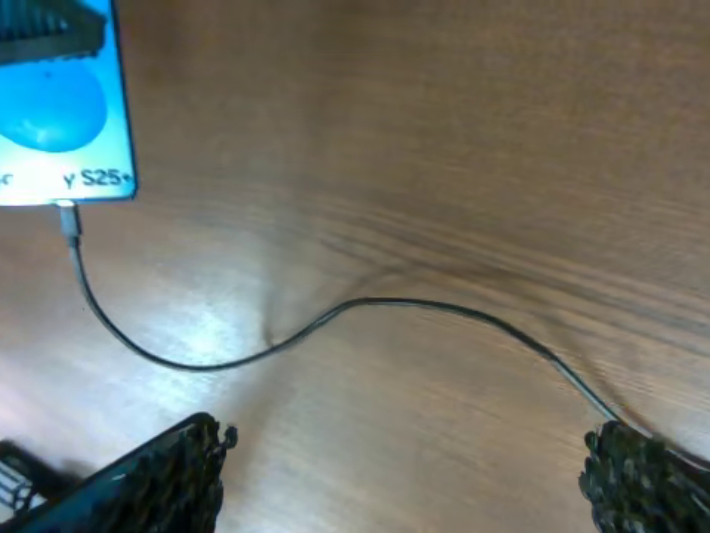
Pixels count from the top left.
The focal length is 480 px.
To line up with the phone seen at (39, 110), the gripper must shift left.
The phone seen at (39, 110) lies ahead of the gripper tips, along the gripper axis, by 17 cm.
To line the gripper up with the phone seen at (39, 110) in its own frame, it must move 4 cm up.
